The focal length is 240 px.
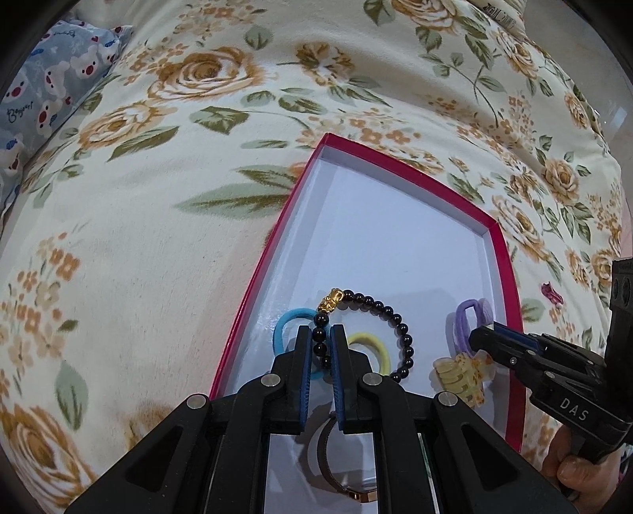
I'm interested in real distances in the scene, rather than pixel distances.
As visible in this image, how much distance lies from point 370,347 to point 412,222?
4.86 inches

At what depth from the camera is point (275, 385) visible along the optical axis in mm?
77

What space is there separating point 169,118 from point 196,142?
8.3cm

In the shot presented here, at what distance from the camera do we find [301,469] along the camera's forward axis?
96 mm

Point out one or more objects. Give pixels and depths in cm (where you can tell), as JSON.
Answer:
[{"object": "black bead bracelet", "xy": [379, 312]}, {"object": "red-rimmed box", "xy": [277, 233], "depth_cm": 13.6}, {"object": "blue hair tie", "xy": [281, 322]}]

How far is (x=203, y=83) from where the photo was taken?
0.253m

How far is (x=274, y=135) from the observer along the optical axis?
0.240 m

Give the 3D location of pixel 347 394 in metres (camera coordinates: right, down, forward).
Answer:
(0.009, 0.041, 0.074)

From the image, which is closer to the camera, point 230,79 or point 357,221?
point 357,221

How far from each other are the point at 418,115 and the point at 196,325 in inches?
17.35

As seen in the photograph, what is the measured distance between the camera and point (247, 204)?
168 mm

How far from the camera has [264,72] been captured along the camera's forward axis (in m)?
0.275

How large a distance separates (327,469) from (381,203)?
202 millimetres

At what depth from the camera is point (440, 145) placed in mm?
311

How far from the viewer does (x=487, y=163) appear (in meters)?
0.339

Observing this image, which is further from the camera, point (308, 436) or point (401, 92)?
point (401, 92)

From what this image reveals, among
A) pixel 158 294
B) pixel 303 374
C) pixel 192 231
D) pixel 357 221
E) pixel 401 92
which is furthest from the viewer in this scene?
pixel 401 92

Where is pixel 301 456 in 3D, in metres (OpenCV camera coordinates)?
(-0.010, 0.096, 0.100)
